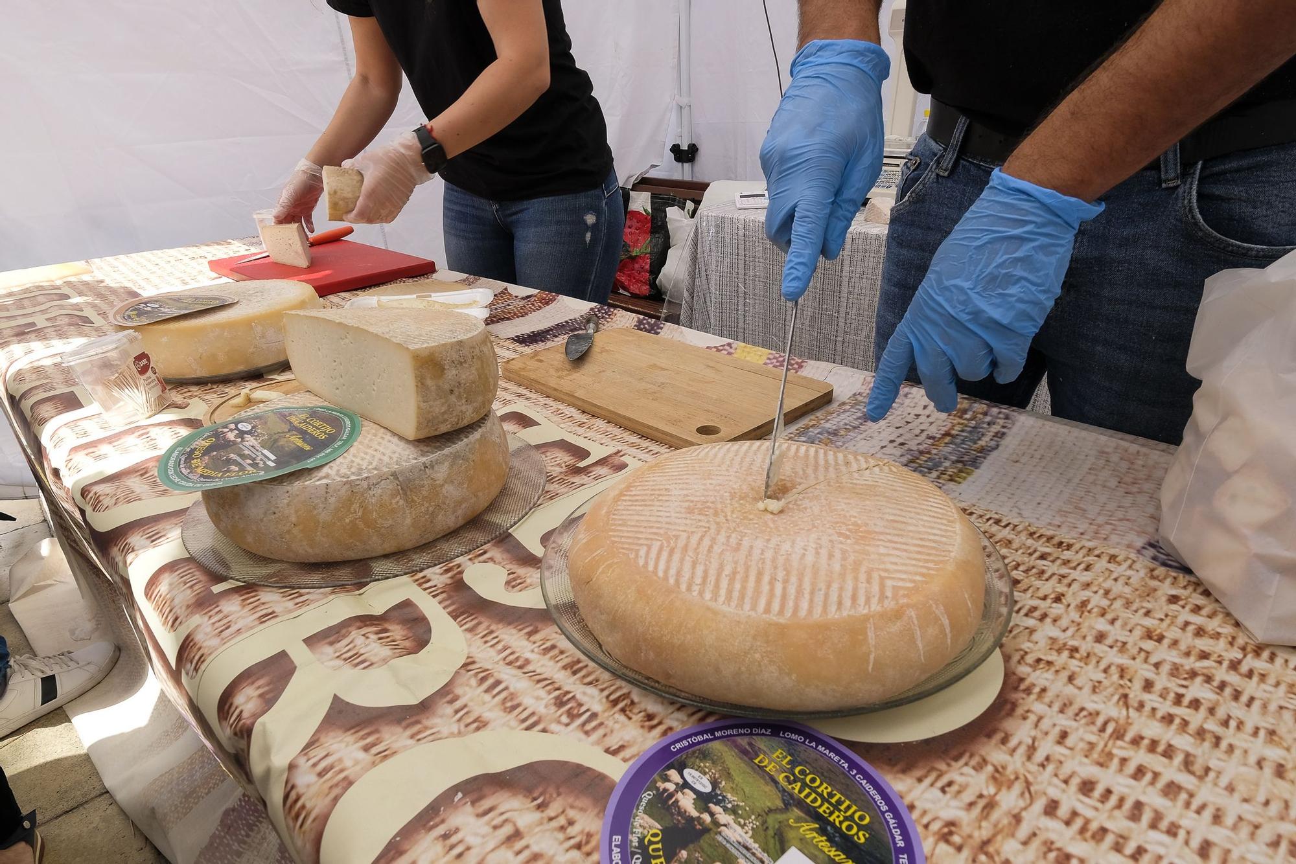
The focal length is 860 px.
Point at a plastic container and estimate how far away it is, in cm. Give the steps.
Location: (119, 377)
Endpoints: (83, 343), (158, 410)
Size in pixels = √((158 - 83)² + (410 - 343)²) = 101 px
Actual size ≈ 9.0 cm
Depth = focal length × actual size / size in pixels = 860 × 9.0 / 101 = 76.6 cm
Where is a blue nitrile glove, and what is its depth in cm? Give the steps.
Location: (823, 150)
Endpoints: (789, 298), (849, 39)
Size in pixels = √((849 - 789)² + (298 - 39)²) = 266 px
Actual size ≈ 21.5 cm
Depth = focal length × actual size / size in pixels = 860 × 21.5 / 266 = 69.5 cm
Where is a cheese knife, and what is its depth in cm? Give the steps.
Location: (777, 414)
Endpoints: (767, 497), (796, 300)
Size in pixels = √((796 - 767)² + (497 - 300)²) = 199 px
Actual size ≈ 12.3 cm
Depth = focal length × actual size / size in pixels = 860 × 12.3 / 199 = 53.2 cm
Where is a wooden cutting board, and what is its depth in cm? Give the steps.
Location: (669, 387)
Endpoints: (500, 366), (827, 403)
Size in pixels = √((827 - 500)² + (403 - 366)²) = 329 px
Actual size ≈ 31.5 cm
Depth = focal length × actual size / size in pixels = 860 × 31.5 / 329 = 82.3 cm
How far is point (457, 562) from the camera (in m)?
0.577
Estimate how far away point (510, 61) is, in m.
0.991
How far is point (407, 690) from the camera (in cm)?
47.0
